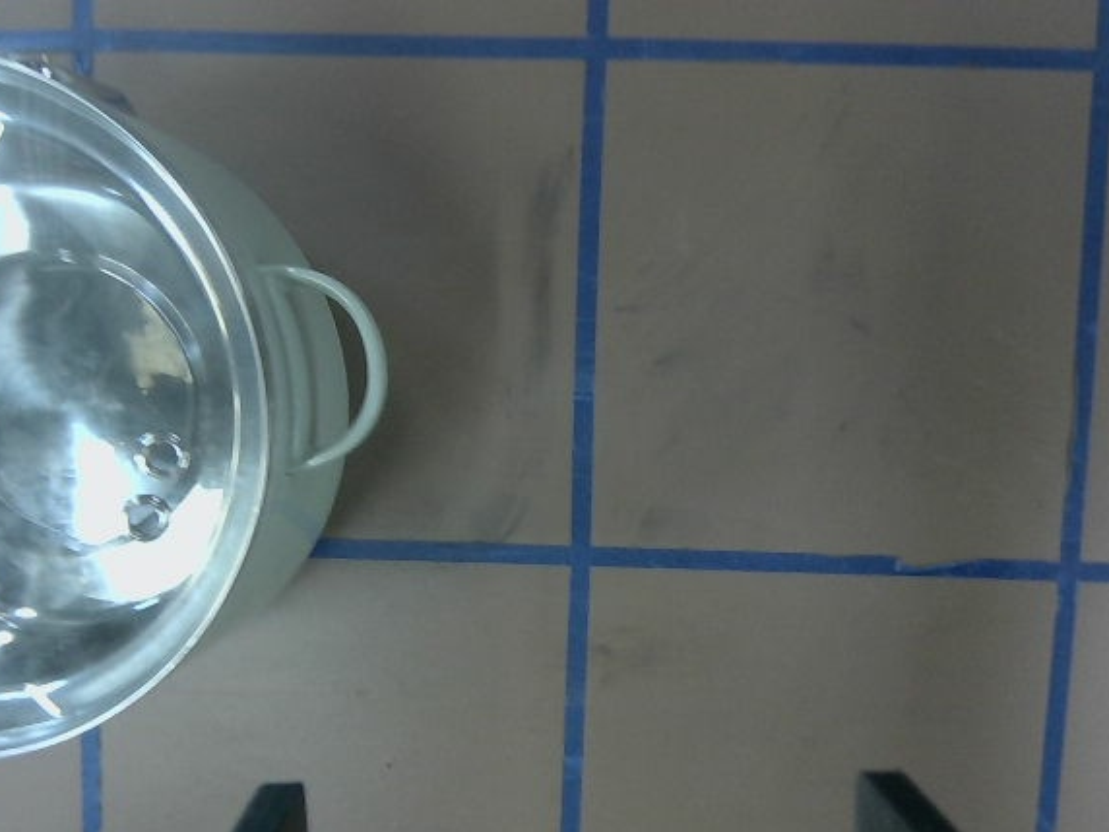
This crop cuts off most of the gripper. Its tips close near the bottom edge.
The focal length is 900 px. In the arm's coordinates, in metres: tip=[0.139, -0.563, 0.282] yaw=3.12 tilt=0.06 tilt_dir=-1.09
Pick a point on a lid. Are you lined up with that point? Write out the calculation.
Lid: at (72, 392)
Spot straight below the gripper: (550, 561)
Offset right in the picture ~ -0.179 m
Offset up in the picture ~ 0.081 m
Picture right, in the arm's axes = (cos(yaw), sin(yaw)) = (cos(3.12), sin(3.12)) = (-1.000, 0.022)
Picture up, in the arm's axes = (-sin(yaw), cos(yaw)) = (-0.022, -1.000)
Move = offset right * picture right + offset up * picture up = -0.179 * (-1.000, 0.022) + 0.081 * (-0.022, -1.000) = (0.177, -0.085) m
Goal = tip + move = (0.139, -0.563) + (0.177, -0.085) = (0.316, -0.648) m
Distance to move = sqrt(0.177**2 + (-0.085)**2) = 0.196 m
Lined up (within 0.02 m)? 0.196 >= 0.02, so no
